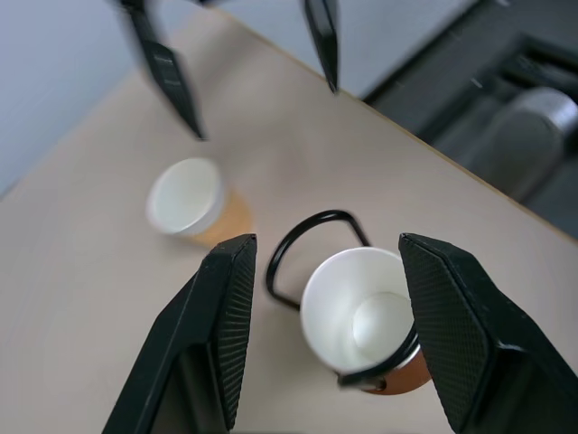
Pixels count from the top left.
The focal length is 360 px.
**How far from pixel [151, 44] is pixel [181, 229]?
A. 5.9 in
B. 12.4 in**
A

**How far from pixel [336, 33] is pixel [490, 306]?
A. 3.5 in
B. 7.2 in
C. 5.0 in**
B

**How far from pixel [482, 278] is pixel [310, 320]?
A. 13.2 in
B. 6.1 in**
B

**By how much does the camera's distance to pixel [151, 44] exceed its distance to pixel [428, 353]?
A. 4.1 in
B. 2.4 in
C. 6.8 in**
A

